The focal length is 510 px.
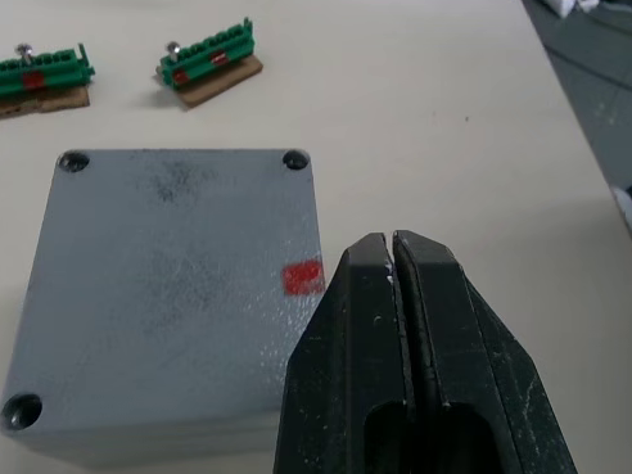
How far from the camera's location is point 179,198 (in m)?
0.135

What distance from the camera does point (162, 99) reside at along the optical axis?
0.225 m

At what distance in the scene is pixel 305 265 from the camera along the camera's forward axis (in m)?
0.126

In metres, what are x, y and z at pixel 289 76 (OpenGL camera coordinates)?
(-0.012, 0.076, -0.237)

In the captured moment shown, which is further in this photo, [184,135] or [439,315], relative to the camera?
[184,135]

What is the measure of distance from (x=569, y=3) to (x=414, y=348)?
1539 millimetres

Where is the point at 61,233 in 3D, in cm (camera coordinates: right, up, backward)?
(-6.2, 0.1, -12.5)

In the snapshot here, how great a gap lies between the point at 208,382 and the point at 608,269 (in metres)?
0.171

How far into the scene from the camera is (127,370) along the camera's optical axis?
11.1 cm

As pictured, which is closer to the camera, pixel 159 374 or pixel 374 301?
pixel 374 301

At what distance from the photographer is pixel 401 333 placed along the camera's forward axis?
6.8cm

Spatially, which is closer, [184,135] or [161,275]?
[161,275]

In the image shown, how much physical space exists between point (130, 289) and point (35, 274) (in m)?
0.022

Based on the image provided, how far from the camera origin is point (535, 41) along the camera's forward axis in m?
0.279

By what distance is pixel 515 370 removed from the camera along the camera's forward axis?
0.063 metres

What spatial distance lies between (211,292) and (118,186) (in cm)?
4.0

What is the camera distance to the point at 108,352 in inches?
4.42
